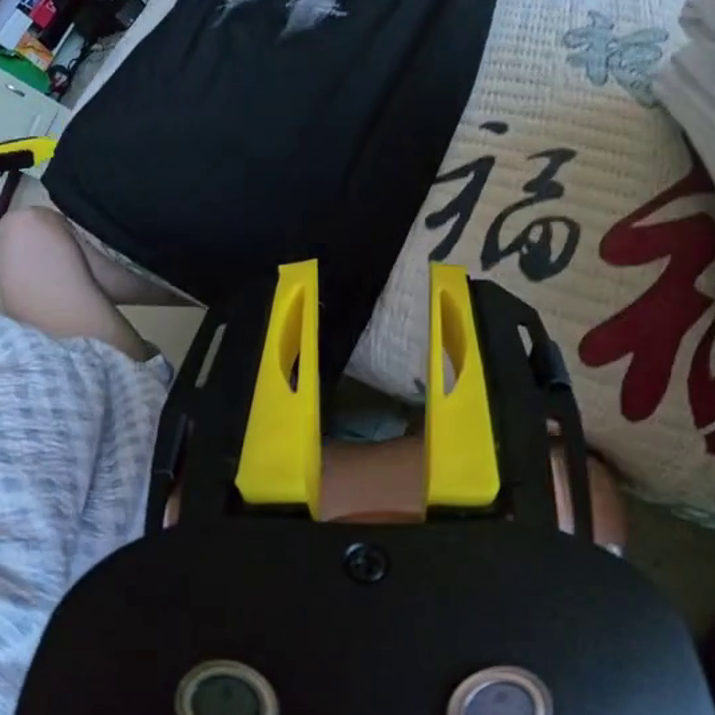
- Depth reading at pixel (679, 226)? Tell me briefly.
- The camera depth at pixel (679, 226) is 14.7 cm.
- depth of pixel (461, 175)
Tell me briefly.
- Pixel (461, 175) sits 19.3 cm from the camera.
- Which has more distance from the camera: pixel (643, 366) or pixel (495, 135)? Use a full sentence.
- Between pixel (495, 135) and pixel (643, 366), the greater distance from the camera belongs to pixel (495, 135).
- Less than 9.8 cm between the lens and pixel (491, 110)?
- nope
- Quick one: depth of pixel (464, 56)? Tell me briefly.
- Pixel (464, 56) is at a depth of 18.9 cm.
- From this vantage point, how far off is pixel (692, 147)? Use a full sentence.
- From where the picture was taken, pixel (692, 147) is about 13.9 cm away.
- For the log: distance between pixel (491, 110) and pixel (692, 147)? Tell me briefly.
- The distance from pixel (491, 110) to pixel (692, 147) is 13.0 cm.
